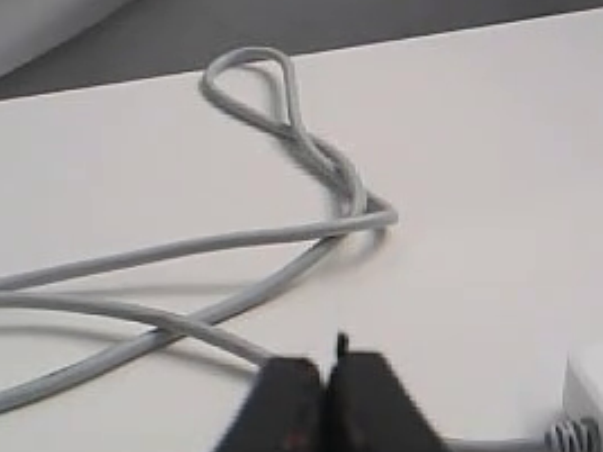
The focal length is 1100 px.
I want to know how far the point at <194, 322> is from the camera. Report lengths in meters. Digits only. 0.443
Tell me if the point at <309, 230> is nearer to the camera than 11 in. no
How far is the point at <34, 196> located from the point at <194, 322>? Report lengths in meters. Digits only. 0.162
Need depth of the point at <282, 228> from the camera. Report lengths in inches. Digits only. 19.9
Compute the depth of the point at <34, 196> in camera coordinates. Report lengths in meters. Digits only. 0.565
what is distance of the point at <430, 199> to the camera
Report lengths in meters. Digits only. 0.537
